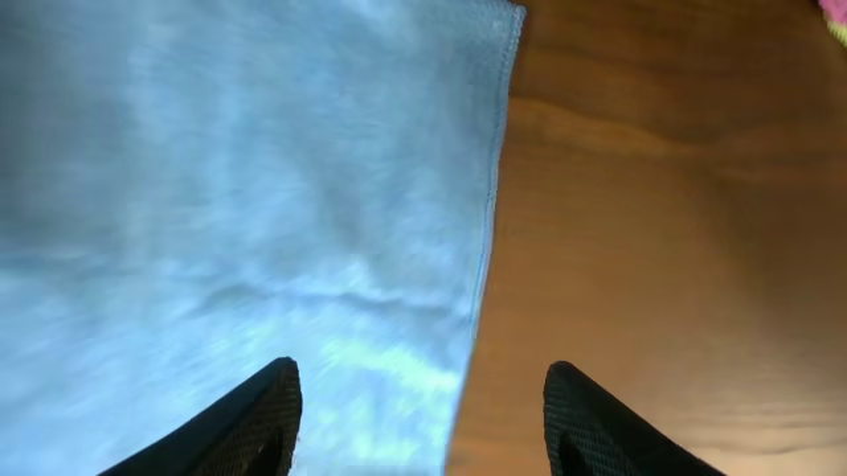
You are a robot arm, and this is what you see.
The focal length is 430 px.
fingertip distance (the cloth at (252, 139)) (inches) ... 6.5
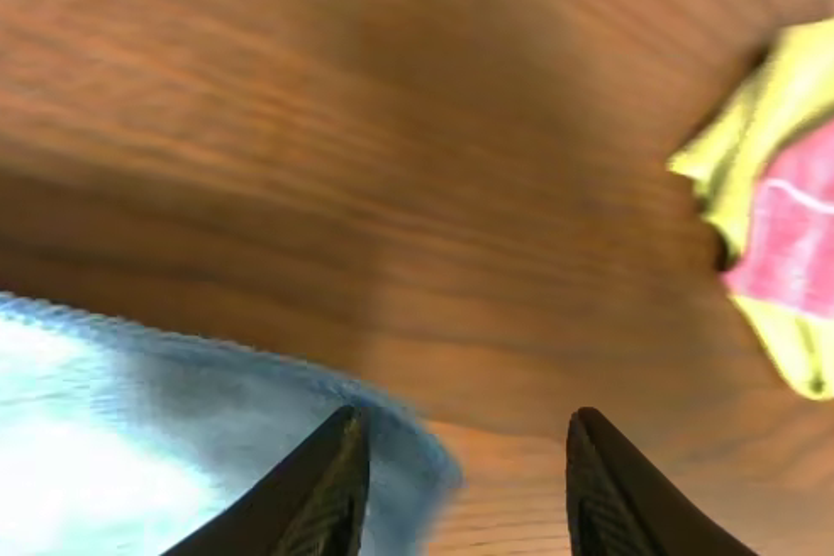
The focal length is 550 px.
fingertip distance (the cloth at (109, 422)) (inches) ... 4.0
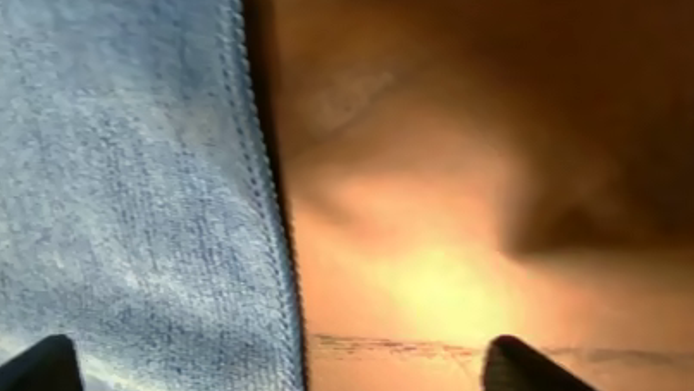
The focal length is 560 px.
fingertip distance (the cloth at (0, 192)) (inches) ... 4.1
